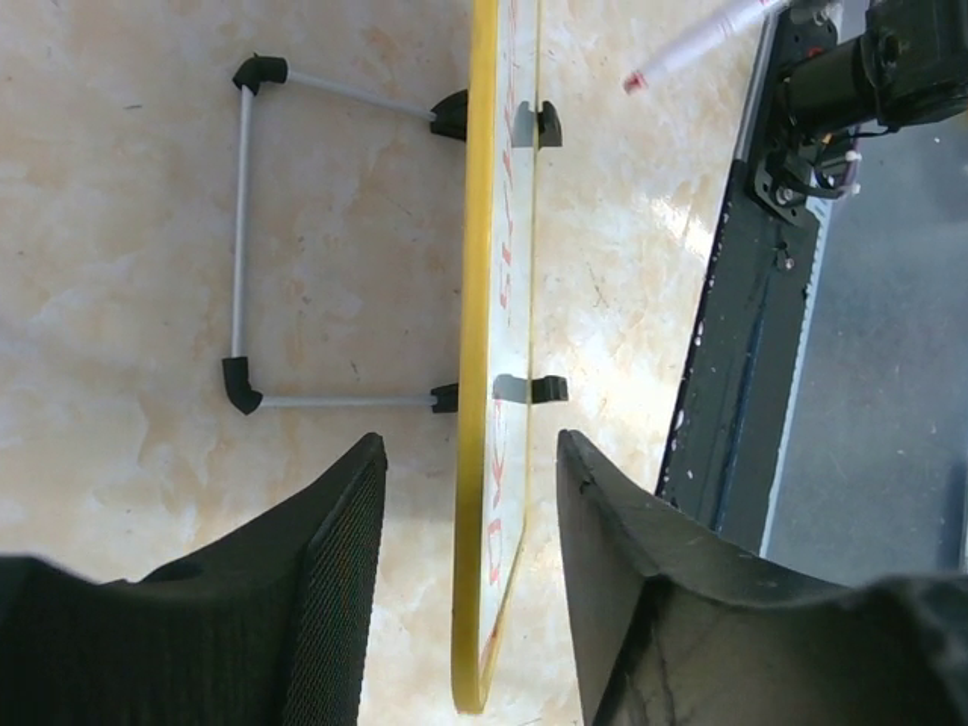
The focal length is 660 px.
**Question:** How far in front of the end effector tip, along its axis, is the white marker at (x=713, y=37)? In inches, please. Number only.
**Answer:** 4.7

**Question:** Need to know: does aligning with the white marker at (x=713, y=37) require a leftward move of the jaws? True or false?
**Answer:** false

